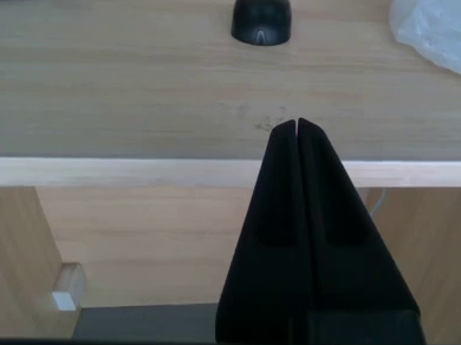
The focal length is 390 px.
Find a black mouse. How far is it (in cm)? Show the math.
Pixel: (263, 5)
Edge pixels: (233, 17), (291, 17)
Size in the image = 291 - 233 = 58 px
Real size ~ 5.1 cm
Distance from the camera = focal length * real size / size in the image = 390 * 5.1 / 58 = 34.3 cm
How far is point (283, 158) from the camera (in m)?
0.095
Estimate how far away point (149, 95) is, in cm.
26.5
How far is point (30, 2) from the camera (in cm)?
38.0
